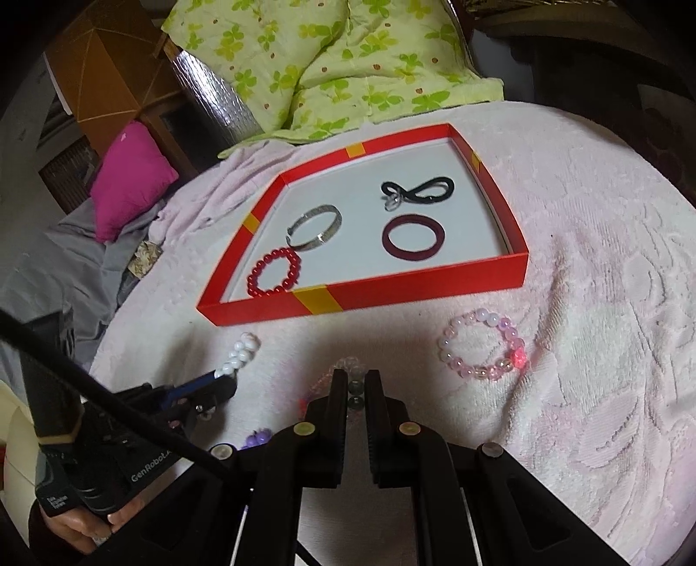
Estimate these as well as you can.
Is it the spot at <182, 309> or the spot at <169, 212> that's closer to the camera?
The spot at <182, 309>

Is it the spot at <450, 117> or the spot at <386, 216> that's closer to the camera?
The spot at <386, 216>

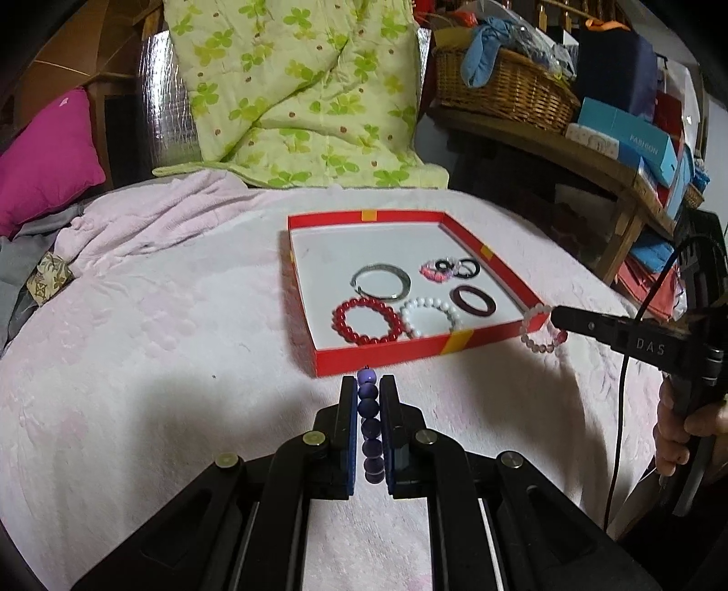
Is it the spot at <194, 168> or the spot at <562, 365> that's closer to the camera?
The spot at <562, 365>

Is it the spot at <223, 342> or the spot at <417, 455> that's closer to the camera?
The spot at <417, 455>

